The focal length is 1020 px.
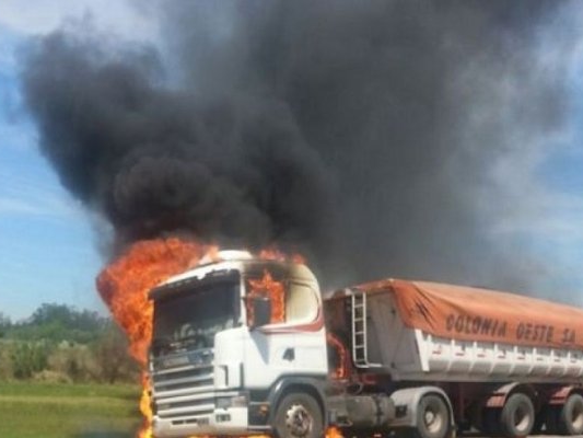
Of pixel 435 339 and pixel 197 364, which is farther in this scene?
pixel 435 339

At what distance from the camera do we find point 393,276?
106 ft

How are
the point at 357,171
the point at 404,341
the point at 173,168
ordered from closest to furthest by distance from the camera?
the point at 404,341, the point at 173,168, the point at 357,171

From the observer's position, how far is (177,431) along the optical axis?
1709 cm

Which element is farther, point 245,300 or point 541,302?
point 541,302

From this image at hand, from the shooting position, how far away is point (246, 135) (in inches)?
1041

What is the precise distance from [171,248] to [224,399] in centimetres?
641

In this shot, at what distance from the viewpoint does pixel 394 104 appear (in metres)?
29.7

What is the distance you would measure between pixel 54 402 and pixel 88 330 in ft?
13.5

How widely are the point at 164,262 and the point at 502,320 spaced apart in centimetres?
724

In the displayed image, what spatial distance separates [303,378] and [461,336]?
4.59 metres

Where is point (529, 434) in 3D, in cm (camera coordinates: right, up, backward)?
(543, -489, -2322)

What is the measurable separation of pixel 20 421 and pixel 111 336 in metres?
4.68

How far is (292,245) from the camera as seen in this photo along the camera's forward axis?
86.0ft

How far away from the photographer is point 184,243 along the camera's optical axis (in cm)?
2236

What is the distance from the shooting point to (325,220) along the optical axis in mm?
27512

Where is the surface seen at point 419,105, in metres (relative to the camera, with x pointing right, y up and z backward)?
(3.70, 3.27, -29.53)

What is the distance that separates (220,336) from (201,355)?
542 millimetres

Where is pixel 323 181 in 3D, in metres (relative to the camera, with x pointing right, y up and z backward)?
(0.85, 1.01, -27.29)

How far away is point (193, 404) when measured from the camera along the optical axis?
55.0 ft

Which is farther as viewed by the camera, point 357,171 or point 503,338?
point 357,171

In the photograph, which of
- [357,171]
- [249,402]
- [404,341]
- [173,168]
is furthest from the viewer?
[357,171]

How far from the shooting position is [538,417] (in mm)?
23707
